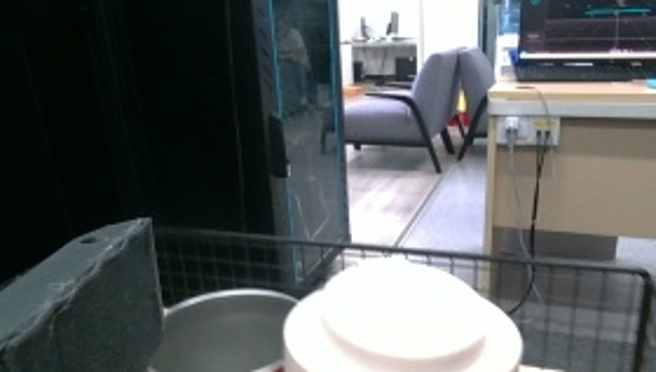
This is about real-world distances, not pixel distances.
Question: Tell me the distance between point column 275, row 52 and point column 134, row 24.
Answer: Somewhere around 0.36 meters.

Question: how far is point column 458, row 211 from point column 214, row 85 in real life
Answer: My estimate is 1.57 meters.

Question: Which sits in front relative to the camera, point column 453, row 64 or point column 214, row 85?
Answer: Point column 214, row 85 is the nearer one.

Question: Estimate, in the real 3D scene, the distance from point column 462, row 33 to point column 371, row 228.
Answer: Straight line: 2.53 meters.

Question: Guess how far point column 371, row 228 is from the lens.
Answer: That's 2.36 meters.

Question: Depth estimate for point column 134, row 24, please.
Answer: 1.35 meters from the camera.

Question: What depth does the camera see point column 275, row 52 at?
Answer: I'd estimate 1.42 meters.

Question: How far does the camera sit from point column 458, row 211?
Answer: It's about 2.51 meters away.

